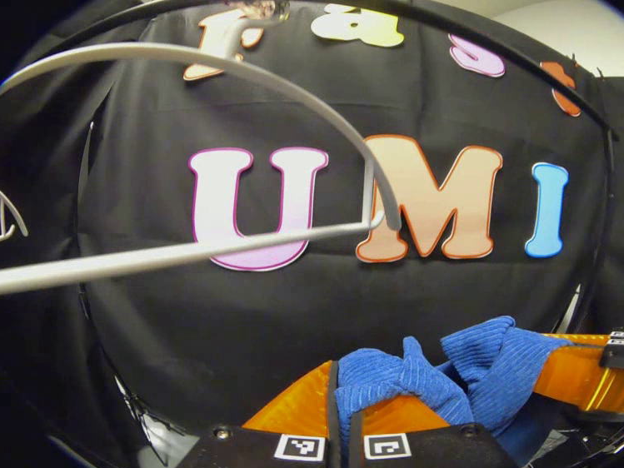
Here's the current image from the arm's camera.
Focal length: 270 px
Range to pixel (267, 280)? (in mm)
553

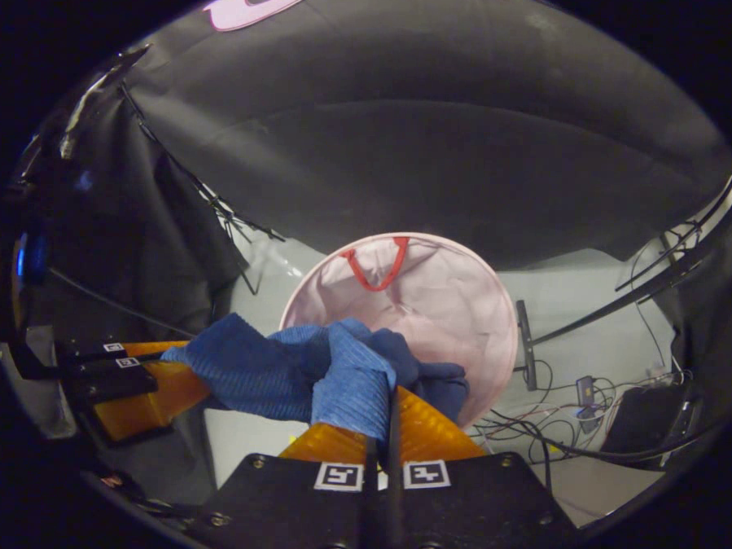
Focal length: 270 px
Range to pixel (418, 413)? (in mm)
104

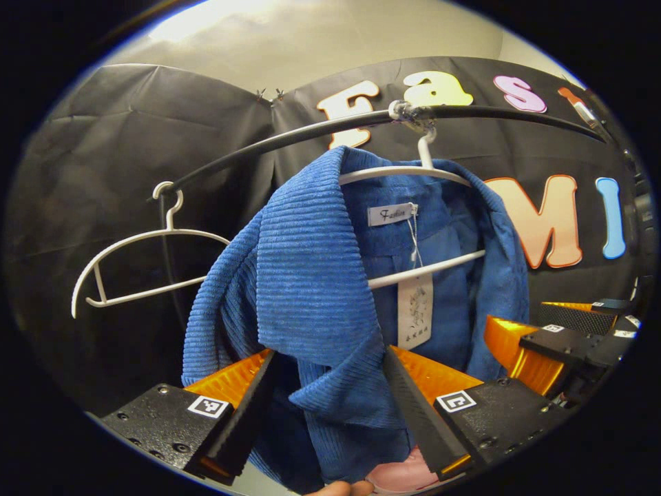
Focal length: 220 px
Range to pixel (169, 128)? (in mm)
426

